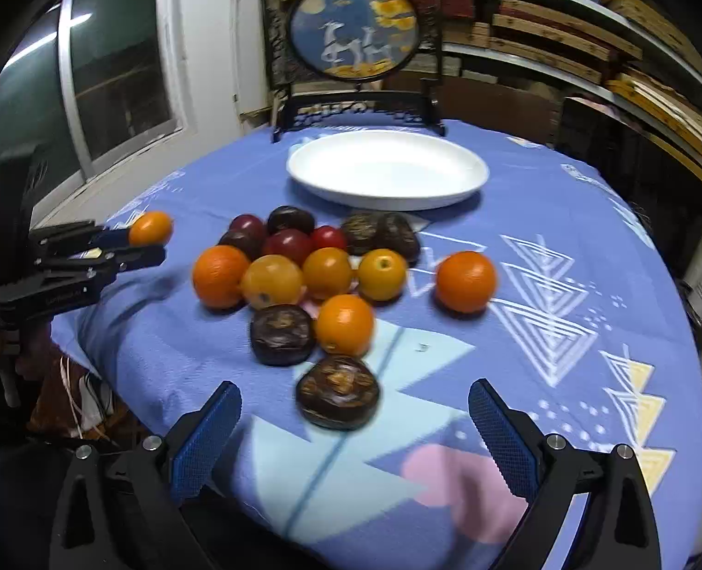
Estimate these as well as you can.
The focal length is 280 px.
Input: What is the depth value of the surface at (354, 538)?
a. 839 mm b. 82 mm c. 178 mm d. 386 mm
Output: b
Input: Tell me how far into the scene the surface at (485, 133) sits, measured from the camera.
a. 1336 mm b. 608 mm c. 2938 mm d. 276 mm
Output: b
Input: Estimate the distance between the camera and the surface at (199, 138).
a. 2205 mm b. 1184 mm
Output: b
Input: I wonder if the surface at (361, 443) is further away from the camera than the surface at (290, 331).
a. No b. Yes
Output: a
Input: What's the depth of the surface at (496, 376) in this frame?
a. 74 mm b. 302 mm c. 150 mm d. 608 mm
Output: c
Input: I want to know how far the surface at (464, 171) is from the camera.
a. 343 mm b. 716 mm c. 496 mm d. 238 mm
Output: a
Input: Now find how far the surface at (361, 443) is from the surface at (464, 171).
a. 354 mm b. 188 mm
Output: a
